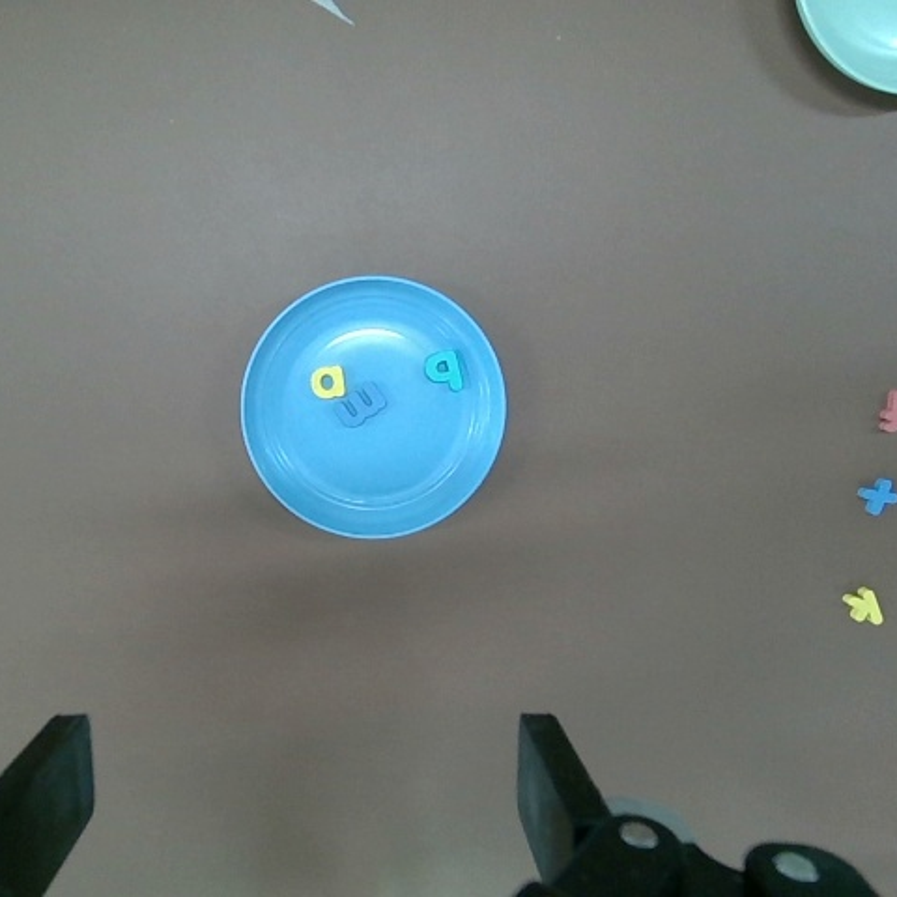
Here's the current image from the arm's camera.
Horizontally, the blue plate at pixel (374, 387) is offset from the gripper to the right.
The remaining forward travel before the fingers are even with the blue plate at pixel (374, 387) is 40.1 cm.
